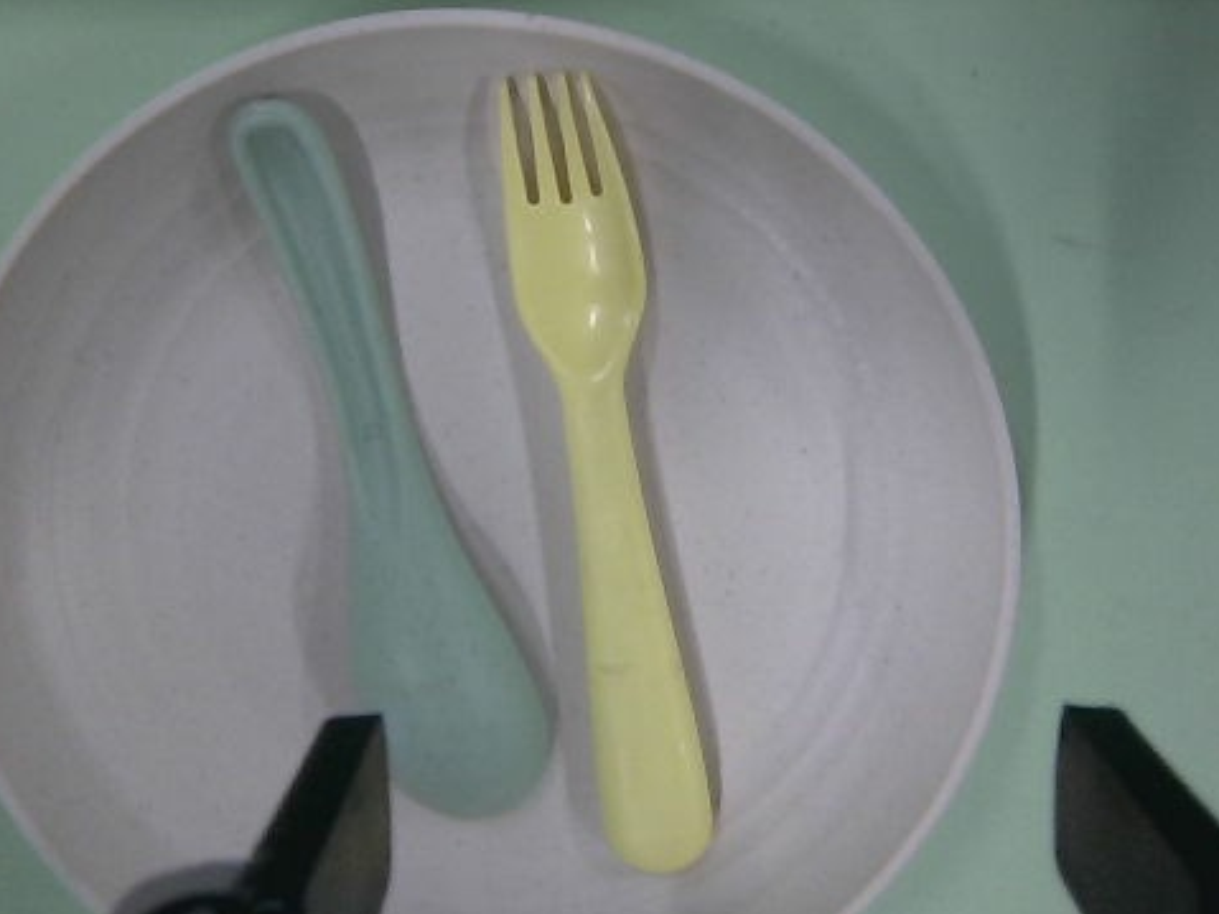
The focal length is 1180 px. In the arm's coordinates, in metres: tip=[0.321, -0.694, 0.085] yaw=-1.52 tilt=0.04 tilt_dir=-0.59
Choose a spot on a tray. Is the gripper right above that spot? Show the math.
Tray: pixel (1141, 118)
Spot straight below the gripper: (683, 580)
Offset right in the picture ≈ 0.092 m
Offset up in the picture ≈ 0.091 m
Picture right, in the arm's axes = (cos(yaw), sin(yaw)) = (cos(-1.52), sin(-1.52)) = (0.051, -0.999)
Picture up, in the arm's axes = (-sin(yaw), cos(yaw)) = (0.999, 0.051)
Move = offset right * picture right + offset up * picture up = 0.092 * (0.051, -0.999) + 0.091 * (0.999, 0.051) = (0.096, -0.087) m
Target = tip + move = (0.321, -0.694) + (0.096, -0.087) = (0.417, -0.781) m
Distance to move = sqrt(0.096^2 + (-0.087)^2) = 0.130 m
Lined up (within 0.02 m)? 0.130 >= 0.02, so no
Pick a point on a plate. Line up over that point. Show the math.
Plate: pixel (133, 497)
Spot straight below the gripper: (683, 580)
Offset right in the picture ≈ -0.107 m
Offset up in the picture ≈ 0.020 m
Picture right, in the arm's axes = (cos(yaw), sin(yaw)) = (cos(-1.52), sin(-1.52)) = (0.051, -0.999)
Picture up, in the arm's axes = (-sin(yaw), cos(yaw)) = (0.999, 0.051)
Move = offset right * picture right + offset up * picture up = -0.107 * (0.051, -0.999) + 0.020 * (0.999, 0.051) = (0.015, 0.108) m
Target = tip + move = (0.321, -0.694) + (0.015, 0.108) = (0.336, -0.586) m
Distance to move = sqrt(0.015^2 + 0.108^2) = 0.109 m
Already lined up (within 0.02 m)? 0.109 >= 0.02, so no
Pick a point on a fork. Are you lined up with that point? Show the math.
Fork: pixel (568, 217)
Spot straight below the gripper: (683, 580)
Offset right in the picture ≈ -0.020 m
Offset up in the picture ≈ 0.074 m
Picture right, in the arm's axes = (cos(yaw), sin(yaw)) = (cos(-1.52), sin(-1.52)) = (0.051, -0.999)
Picture up, in the arm's axes = (-sin(yaw), cos(yaw)) = (0.999, 0.051)
Move = offset right * picture right + offset up * picture up = -0.020 * (0.051, -0.999) + 0.074 * (0.999, 0.051) = (0.073, 0.024) m
Target = tip + move = (0.321, -0.694) + (0.073, 0.024) = (0.394, -0.670) m
Distance to move = sqrt(0.073^2 + 0.024^2) = 0.077 m
Lined up (within 0.02 m)? 0.077 >= 0.02, so no
